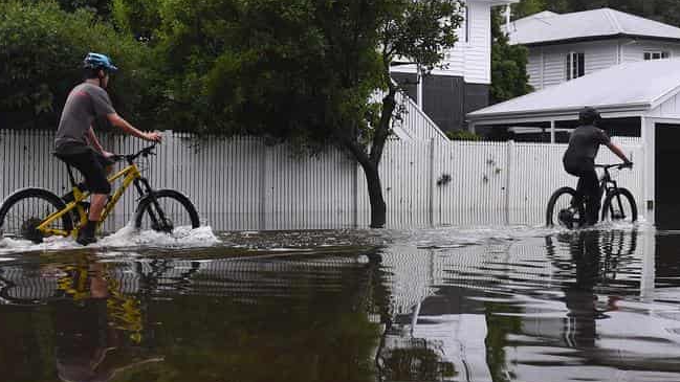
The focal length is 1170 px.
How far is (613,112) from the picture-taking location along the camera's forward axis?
30.4 m

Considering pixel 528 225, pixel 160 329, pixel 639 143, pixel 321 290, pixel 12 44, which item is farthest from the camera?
pixel 639 143

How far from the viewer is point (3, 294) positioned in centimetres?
811

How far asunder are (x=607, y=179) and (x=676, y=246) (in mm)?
3984

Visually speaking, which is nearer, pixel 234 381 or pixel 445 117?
pixel 234 381

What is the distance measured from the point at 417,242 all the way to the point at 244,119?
18.9 ft

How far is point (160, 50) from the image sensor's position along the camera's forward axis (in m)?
19.8

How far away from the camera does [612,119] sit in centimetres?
3110

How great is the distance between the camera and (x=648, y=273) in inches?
439

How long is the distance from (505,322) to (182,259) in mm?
5072

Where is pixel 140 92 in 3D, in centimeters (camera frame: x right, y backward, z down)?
(-330, -1917, -163)

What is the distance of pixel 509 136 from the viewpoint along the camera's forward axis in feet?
115

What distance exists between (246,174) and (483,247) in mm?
7139

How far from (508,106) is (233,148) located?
16289 mm

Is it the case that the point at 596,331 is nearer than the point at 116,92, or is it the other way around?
the point at 596,331

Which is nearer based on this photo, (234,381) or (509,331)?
(234,381)

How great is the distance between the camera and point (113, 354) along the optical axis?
18.6 ft

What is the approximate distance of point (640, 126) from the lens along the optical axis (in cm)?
3037

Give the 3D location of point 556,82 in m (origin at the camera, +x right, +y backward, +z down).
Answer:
(9.59, -52.83, -4.85)

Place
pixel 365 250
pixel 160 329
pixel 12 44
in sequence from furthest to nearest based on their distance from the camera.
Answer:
pixel 12 44 → pixel 365 250 → pixel 160 329

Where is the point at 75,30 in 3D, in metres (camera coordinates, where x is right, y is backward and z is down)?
(-3.96, -17.28, -2.41)

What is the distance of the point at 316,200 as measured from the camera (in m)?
21.7

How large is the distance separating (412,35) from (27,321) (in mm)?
13895
